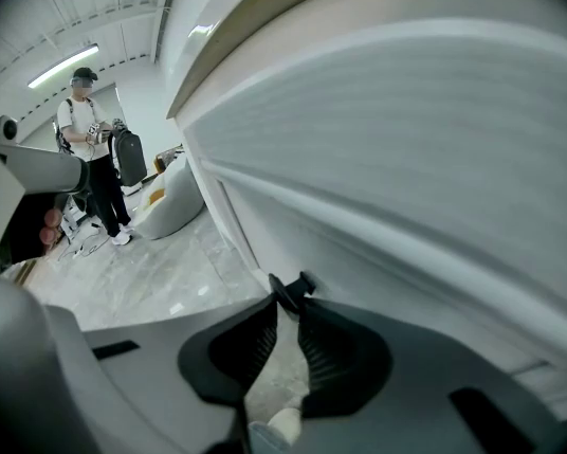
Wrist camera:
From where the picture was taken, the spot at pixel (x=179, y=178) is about 1.145 m away.
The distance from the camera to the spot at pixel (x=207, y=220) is 1.324 m.
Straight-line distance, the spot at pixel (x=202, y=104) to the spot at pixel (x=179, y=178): 1.116 m.
